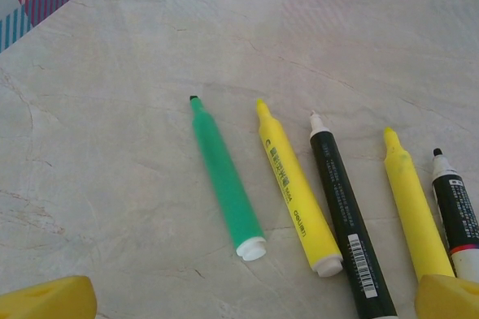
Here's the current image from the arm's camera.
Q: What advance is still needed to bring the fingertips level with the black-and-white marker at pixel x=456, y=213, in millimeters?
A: Around 66 millimeters.
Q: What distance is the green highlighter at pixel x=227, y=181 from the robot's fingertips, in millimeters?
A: Around 84 millimeters.
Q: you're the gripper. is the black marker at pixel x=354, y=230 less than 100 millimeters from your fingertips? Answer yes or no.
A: Yes.
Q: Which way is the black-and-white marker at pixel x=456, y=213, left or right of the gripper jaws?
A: Right.
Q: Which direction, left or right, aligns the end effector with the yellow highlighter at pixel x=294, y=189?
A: Right.
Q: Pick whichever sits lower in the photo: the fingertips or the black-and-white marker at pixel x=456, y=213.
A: The fingertips.
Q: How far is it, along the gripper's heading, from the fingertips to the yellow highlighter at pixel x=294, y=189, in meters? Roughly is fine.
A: Around 0.08 meters.
